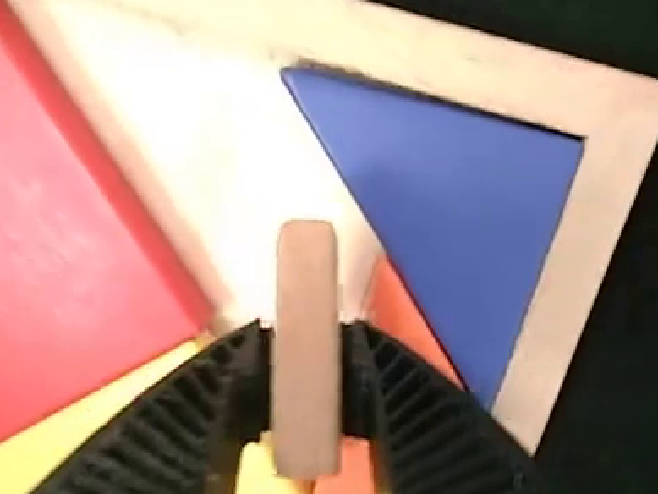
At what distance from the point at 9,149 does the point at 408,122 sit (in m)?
0.069

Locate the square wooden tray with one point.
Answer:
(313,21)

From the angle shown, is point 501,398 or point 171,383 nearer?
point 171,383

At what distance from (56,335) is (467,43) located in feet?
0.293

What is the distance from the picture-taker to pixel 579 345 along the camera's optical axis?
136mm

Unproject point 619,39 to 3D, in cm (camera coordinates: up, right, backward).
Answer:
(3.2, 4.6, -12.0)

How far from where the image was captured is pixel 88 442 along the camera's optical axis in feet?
0.326

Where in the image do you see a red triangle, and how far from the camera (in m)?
(43, 259), 0.139 m

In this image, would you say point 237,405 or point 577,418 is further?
point 577,418

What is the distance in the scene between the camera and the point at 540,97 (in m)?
0.121

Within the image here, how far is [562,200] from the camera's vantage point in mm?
123

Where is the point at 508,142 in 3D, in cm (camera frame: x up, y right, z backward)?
(1.7, 2.8, -12.2)

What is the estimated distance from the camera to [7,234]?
0.454ft

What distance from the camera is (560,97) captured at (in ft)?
0.393

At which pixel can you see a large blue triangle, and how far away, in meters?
(455, 198), 0.125 meters

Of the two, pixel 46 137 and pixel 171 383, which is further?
pixel 46 137

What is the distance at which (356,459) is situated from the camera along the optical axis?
142 mm

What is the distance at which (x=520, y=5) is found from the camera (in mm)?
121

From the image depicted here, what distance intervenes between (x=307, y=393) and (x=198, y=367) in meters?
0.017
